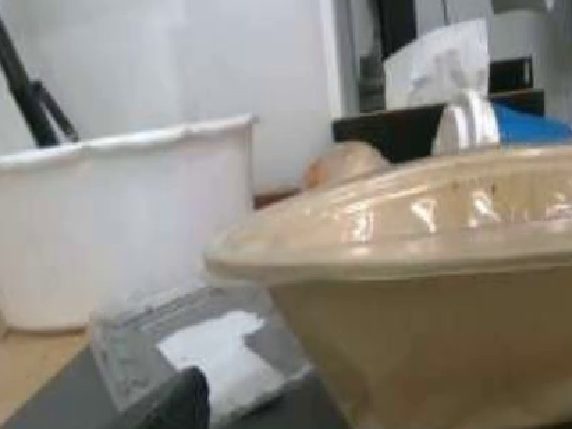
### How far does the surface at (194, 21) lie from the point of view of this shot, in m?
0.785 metres

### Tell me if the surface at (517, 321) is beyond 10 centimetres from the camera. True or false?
true

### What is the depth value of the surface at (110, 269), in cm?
45.9 centimetres

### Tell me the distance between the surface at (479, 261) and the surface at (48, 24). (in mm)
743 millimetres

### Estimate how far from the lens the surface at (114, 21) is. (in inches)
32.2 inches

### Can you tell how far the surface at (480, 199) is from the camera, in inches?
11.2 inches

